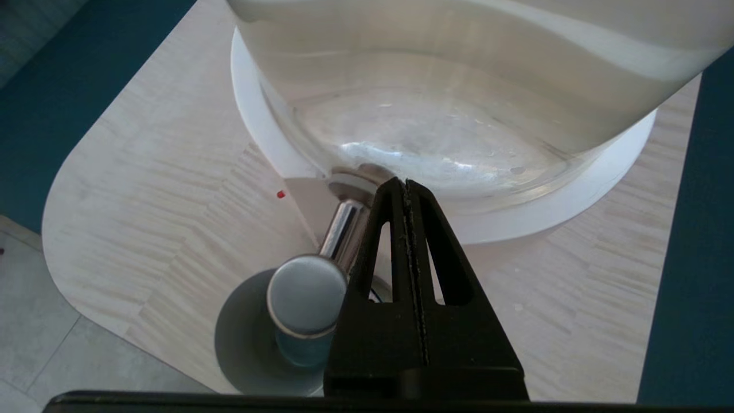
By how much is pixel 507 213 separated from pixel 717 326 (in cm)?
32.2

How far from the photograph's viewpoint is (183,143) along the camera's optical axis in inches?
17.25

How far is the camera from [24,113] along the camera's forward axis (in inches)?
31.05

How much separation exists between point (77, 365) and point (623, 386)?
55.61 inches

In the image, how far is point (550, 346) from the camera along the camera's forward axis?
0.320m

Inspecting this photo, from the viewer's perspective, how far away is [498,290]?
0.341 meters

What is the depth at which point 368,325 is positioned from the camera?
77mm

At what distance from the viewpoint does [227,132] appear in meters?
0.438

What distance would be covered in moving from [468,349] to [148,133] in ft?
1.592

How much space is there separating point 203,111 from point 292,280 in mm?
404

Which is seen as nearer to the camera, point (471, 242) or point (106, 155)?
point (471, 242)

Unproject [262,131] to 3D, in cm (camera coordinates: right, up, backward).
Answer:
(-4.5, 3.4, -16.4)

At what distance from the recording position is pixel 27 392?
1.117 meters

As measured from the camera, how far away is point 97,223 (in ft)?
1.357

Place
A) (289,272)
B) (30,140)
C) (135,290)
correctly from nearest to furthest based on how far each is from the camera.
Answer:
(289,272)
(135,290)
(30,140)

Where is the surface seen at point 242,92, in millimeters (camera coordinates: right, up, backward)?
(-56, 53, -170)

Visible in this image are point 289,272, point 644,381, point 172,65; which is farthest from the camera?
point 172,65

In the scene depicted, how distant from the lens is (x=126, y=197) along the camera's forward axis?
0.421 meters

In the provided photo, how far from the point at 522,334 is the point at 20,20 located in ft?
3.814

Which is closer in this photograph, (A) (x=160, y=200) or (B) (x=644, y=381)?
(B) (x=644, y=381)

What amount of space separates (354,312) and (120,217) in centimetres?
42.9

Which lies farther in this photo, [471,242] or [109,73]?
[109,73]

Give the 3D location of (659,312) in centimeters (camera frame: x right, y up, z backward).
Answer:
(26.4, -9.3, -32.3)
